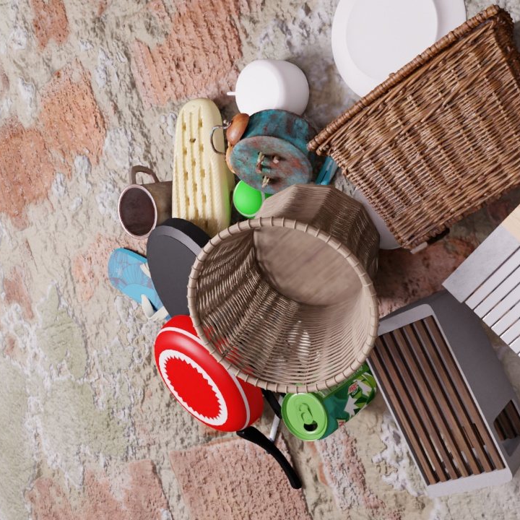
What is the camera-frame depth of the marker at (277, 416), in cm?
109.9
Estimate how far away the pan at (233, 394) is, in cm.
105.6
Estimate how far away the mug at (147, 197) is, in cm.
110.5
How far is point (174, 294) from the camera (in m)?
1.004
